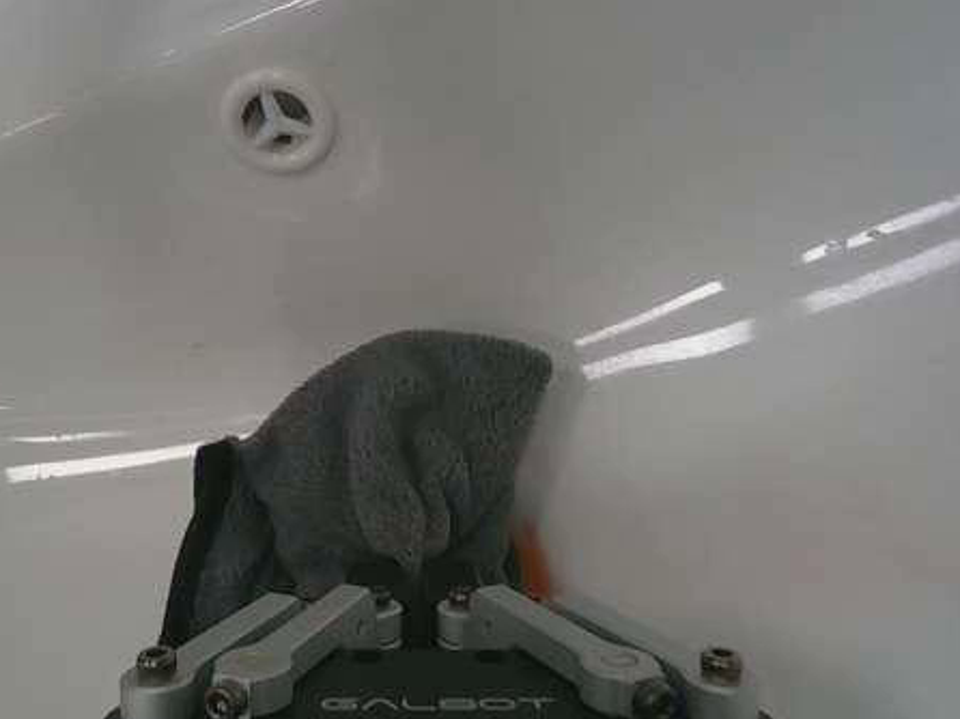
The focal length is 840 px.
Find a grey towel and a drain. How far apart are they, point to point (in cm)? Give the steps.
Grey towel: at (388, 457), depth ≈ 18.5 cm
Drain: at (278, 119), depth ≈ 20.4 cm
Difference in the image plane ≈ 8.5 cm
Depth difference = 20.4 - 18.5 = 1.9 cm
Distance = √(difference in the image plane² + depth difference²) = √(8.5² + 1.9²) = 8.7 cm
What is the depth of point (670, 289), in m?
0.214
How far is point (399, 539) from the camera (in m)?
0.179
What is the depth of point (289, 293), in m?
0.245
